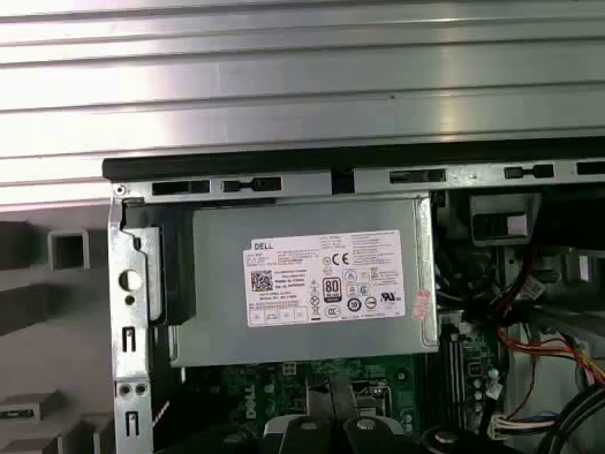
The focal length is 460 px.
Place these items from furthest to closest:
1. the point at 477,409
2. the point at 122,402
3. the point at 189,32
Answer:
the point at 189,32 > the point at 477,409 > the point at 122,402

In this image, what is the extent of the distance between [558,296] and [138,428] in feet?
1.047

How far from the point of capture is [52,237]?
1.089ft

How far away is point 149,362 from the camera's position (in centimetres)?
20.7

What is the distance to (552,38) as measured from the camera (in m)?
0.387

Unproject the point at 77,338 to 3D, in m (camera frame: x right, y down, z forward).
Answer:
(-0.184, 0.091, 0.372)

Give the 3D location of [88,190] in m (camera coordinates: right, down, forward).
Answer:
(-0.179, -0.030, 0.378)

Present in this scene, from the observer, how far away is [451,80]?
385mm

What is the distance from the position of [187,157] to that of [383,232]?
0.101m

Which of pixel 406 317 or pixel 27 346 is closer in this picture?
pixel 406 317

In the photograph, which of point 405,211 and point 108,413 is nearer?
point 405,211

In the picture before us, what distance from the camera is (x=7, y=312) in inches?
12.54

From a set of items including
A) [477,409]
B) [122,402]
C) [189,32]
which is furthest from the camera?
[189,32]

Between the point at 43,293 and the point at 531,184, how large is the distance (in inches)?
14.24

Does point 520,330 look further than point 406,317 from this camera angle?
Yes

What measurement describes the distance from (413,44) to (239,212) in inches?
10.02

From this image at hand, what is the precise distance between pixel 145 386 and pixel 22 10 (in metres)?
0.349

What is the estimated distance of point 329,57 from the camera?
1.257 ft

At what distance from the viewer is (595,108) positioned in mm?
387

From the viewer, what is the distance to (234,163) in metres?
0.212

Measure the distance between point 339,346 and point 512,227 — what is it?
0.105 m

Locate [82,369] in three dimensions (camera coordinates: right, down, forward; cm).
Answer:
(-17.9, 11.6, 37.2)

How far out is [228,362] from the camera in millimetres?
222
